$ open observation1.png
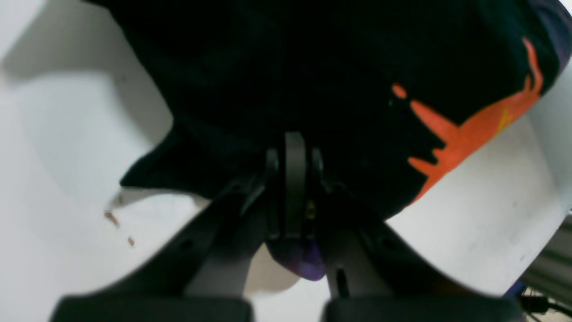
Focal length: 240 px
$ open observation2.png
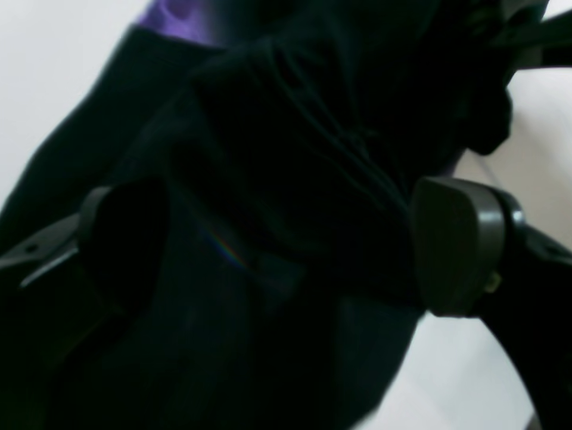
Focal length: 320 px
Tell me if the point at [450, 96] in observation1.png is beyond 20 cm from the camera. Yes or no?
no
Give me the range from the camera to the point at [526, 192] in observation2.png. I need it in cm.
19.2 cm
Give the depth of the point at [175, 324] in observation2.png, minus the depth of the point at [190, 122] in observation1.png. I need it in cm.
3.3 cm
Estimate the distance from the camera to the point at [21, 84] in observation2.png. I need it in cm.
13.7 cm
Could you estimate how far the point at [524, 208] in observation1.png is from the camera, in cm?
16.4 cm
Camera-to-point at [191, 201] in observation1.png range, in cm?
12.7 cm
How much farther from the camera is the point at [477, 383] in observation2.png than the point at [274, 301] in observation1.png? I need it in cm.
5.2 cm
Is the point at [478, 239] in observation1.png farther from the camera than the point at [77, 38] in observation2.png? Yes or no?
yes
